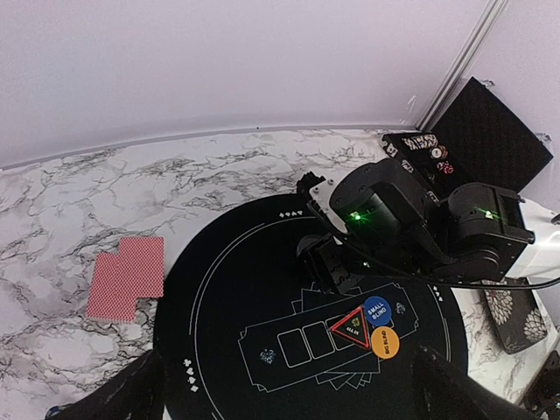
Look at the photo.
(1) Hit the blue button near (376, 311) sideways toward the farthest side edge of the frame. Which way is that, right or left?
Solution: Left.
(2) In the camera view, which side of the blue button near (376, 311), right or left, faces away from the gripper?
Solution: Right.
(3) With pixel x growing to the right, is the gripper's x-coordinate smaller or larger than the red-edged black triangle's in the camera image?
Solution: Smaller.
